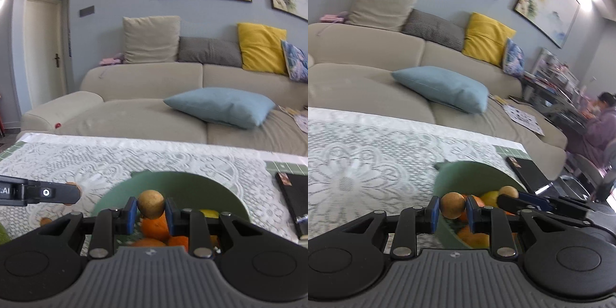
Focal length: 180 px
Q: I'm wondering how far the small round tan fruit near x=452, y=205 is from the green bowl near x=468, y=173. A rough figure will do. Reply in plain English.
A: It's about 0.18 m.
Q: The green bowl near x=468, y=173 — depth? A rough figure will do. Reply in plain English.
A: 0.32 m.
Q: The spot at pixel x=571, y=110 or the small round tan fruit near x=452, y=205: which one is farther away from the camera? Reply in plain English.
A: the spot at pixel x=571, y=110
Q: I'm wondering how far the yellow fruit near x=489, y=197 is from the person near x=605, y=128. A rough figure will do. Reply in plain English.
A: Somewhere around 1.41 m.
